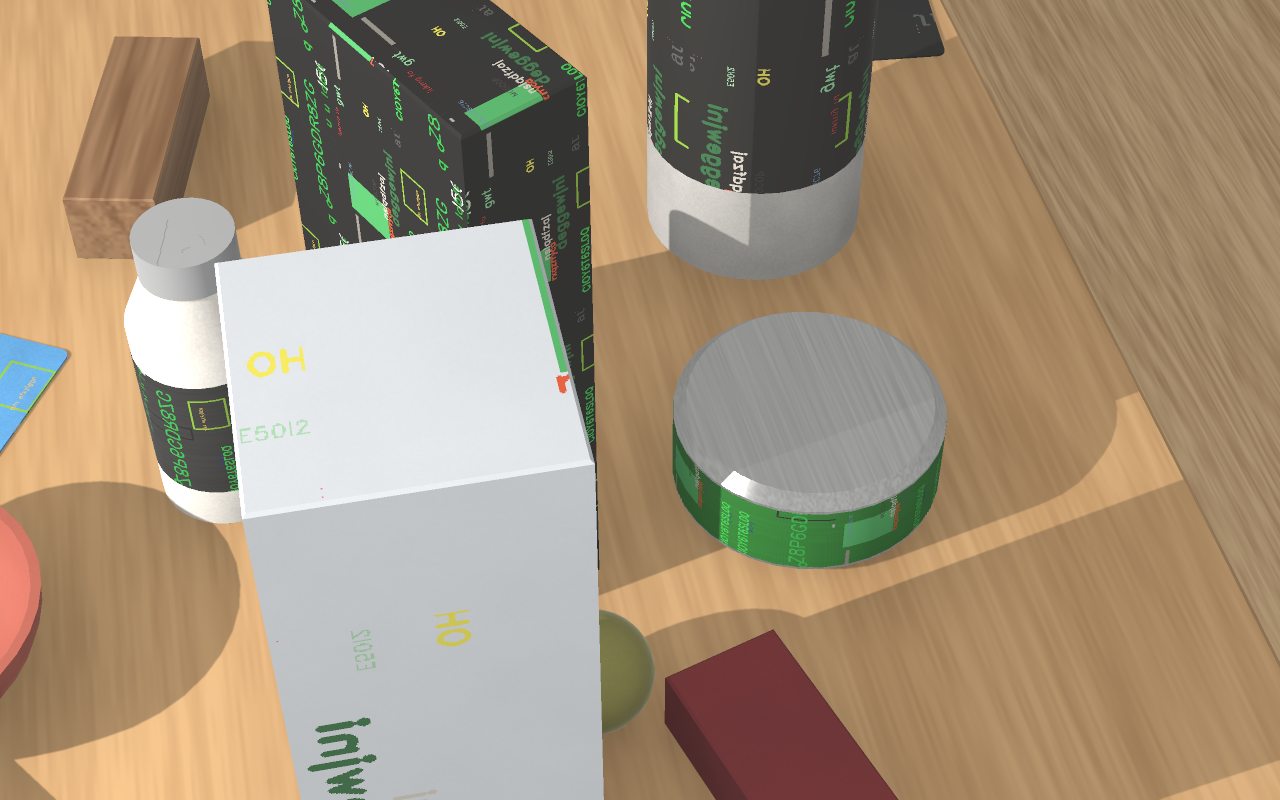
What's farther from the viewpoint: pixel [161, 401] or the box seen at [419, 516]?
Pixel [161, 401]

Out of the block seen at [136, 140] and the can seen at [807, 439], which is closer in?
The can

For this image, determine the depth of pixel [832, 403].
Around 67.7 cm

quick check: the bottle seen at [185, 352] or pixel [539, 614] closer to cam?
Pixel [539, 614]

